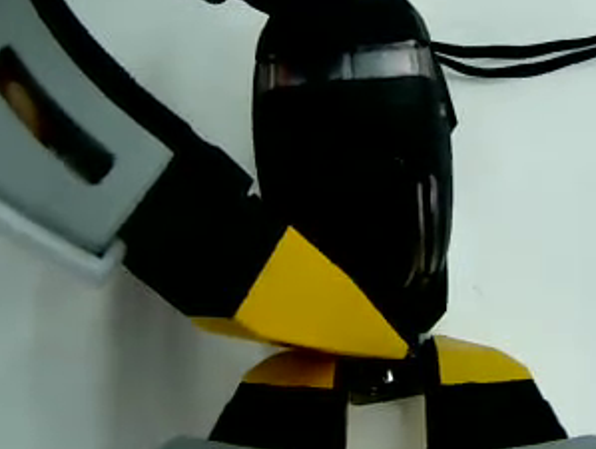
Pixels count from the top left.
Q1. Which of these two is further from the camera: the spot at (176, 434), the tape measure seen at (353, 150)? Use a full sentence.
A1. In this photo, of the spot at (176, 434) and the tape measure seen at (353, 150), the more distant one is the spot at (176, 434).

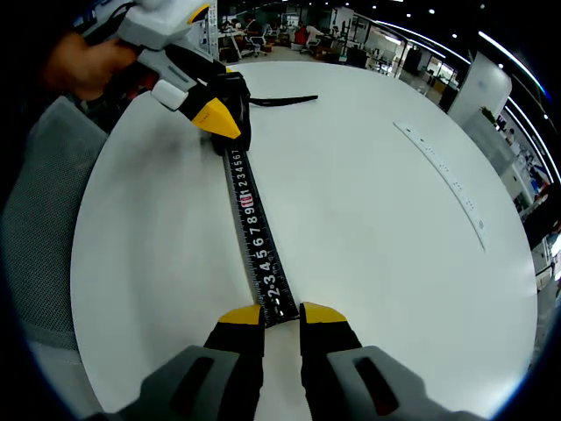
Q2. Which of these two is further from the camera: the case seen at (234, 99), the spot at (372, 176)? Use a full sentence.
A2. In this photo, of the case seen at (234, 99) and the spot at (372, 176), the more distant one is the spot at (372, 176).

